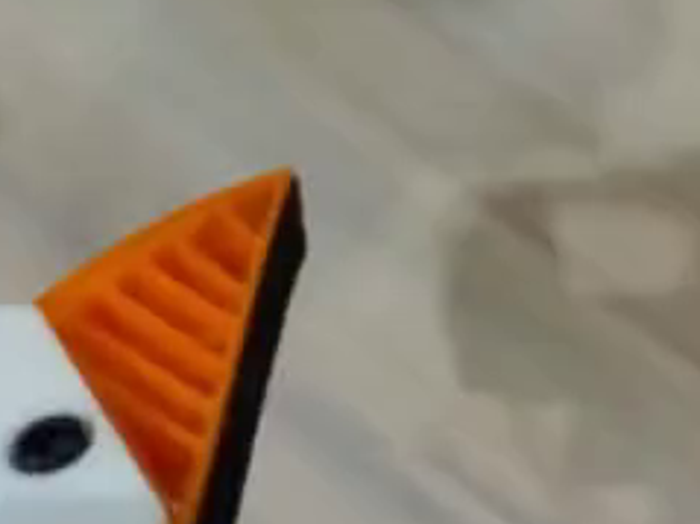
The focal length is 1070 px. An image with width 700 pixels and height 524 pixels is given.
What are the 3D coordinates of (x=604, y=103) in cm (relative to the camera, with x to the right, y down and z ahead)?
(9.7, -6.0, 39.8)

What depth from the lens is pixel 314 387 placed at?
0.43 metres

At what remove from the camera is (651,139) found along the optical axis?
1.298ft

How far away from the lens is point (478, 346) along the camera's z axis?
416 millimetres

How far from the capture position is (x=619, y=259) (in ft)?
1.32

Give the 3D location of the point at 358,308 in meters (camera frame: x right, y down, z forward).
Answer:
(0.004, 0.018, 0.425)

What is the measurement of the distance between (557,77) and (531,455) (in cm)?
14.6

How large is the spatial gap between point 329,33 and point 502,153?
0.270ft

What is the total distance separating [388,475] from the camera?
16.81 inches

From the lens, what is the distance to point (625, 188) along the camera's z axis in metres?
0.40

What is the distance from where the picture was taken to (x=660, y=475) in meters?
0.41

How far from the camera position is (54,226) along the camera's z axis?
0.45 meters

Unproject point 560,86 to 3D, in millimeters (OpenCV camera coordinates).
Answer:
(81, -67, 401)

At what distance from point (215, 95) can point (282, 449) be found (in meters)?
0.14

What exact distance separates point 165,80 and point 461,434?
180mm

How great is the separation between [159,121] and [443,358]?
0.476ft

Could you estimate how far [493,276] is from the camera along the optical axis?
0.41 metres

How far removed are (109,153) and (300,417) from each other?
12.8cm
